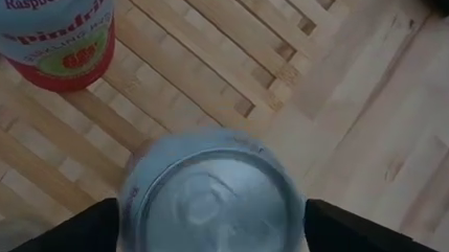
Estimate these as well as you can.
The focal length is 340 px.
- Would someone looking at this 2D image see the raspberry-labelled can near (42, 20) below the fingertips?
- No.
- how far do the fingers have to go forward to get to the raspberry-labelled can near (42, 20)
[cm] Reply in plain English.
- The remaining forward travel before the fingers are even with the raspberry-labelled can near (42, 20) is 3.1 centimetres.
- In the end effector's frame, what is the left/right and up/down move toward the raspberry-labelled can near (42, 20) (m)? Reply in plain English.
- In gripper coordinates, pointing the fingers straight at the raspberry-labelled can near (42, 20) calls for a shift of 0.061 metres left and 0.061 metres up.
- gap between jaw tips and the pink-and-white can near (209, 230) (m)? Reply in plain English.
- Measured at the fingertips, my distance to the pink-and-white can near (209, 230) is 0.015 metres.
